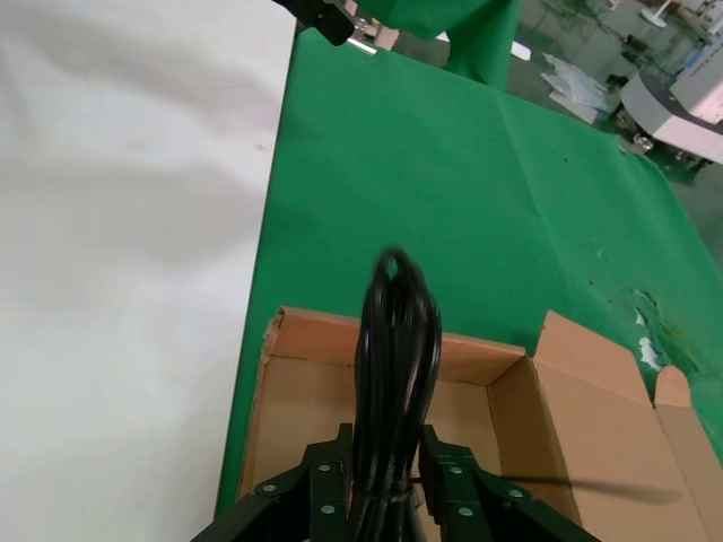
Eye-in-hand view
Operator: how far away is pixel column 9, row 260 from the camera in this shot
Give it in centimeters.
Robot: It's 26.4 cm away.
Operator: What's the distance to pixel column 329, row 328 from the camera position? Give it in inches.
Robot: Roughly 10.8 in from the viewpoint.
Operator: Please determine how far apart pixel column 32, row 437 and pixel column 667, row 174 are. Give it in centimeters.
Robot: Roughly 302.7 cm in a straight line.
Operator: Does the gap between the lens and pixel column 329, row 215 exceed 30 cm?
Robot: yes
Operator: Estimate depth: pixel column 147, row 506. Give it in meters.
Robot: About 0.218 m from the camera.
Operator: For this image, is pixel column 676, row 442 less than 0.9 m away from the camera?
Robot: yes
